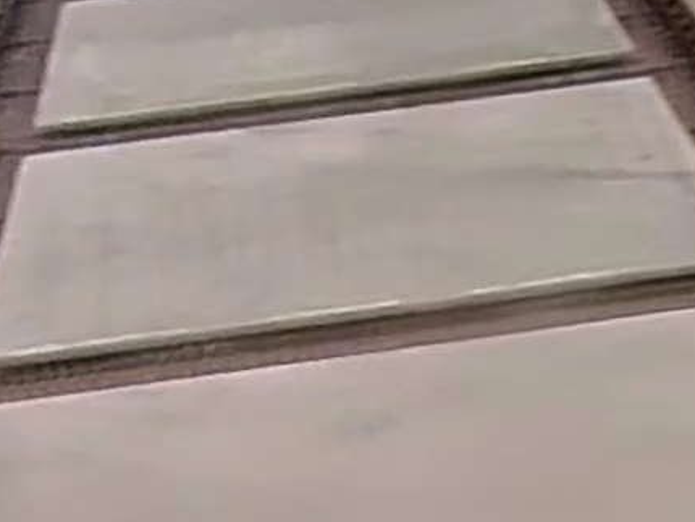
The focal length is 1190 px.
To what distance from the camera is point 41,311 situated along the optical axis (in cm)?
90.5

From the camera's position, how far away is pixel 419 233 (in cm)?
93.9

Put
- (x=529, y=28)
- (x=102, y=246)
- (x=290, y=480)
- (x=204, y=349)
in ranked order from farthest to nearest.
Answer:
(x=529, y=28) > (x=102, y=246) > (x=204, y=349) > (x=290, y=480)

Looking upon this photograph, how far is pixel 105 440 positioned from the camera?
78.4 cm

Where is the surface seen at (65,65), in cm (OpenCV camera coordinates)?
(-28.4, -19.7, 121.7)

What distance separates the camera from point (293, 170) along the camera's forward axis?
1024 millimetres

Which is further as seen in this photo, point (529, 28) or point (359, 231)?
point (529, 28)

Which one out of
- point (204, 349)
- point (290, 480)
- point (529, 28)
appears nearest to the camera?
point (290, 480)

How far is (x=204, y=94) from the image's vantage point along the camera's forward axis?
1.200 m

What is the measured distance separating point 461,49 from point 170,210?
39.3 centimetres

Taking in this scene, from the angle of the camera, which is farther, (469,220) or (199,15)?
(199,15)

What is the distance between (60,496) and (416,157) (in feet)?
1.427

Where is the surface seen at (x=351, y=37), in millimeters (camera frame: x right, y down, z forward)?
(5, -236, 1271)

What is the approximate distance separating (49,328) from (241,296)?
0.473 ft

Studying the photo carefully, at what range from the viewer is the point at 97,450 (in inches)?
30.65

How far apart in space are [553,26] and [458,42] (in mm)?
99

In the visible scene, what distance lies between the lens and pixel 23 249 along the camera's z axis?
0.968 m

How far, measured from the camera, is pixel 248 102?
1180 mm

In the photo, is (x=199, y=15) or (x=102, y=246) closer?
(x=102, y=246)

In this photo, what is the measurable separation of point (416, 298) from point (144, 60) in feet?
1.617

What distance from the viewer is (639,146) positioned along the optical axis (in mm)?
1018

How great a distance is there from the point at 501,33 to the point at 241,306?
1.618ft

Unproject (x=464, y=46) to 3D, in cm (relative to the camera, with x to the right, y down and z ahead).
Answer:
(12.2, -22.2, 123.4)
